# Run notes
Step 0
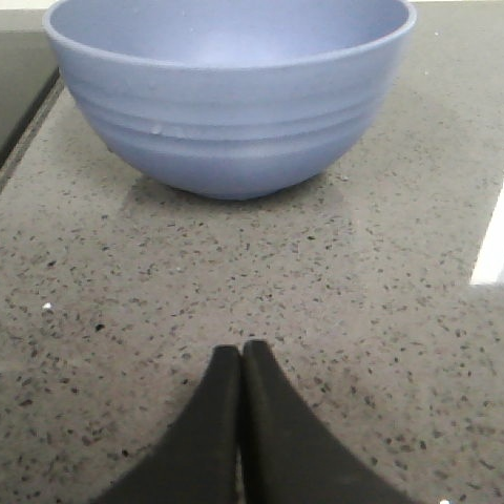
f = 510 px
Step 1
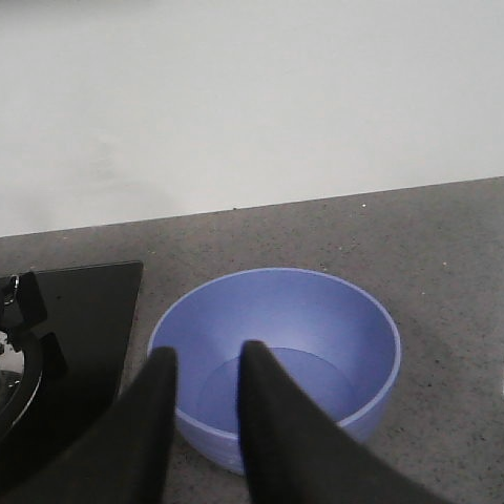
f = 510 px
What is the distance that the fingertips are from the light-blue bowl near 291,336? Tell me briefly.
Around 27.4 centimetres, I'd say.
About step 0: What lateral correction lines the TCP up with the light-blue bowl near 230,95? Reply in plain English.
0.4 centimetres to the left to line up with the light-blue bowl near 230,95.
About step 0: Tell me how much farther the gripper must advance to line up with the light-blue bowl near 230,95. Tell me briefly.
7.5 centimetres forward.
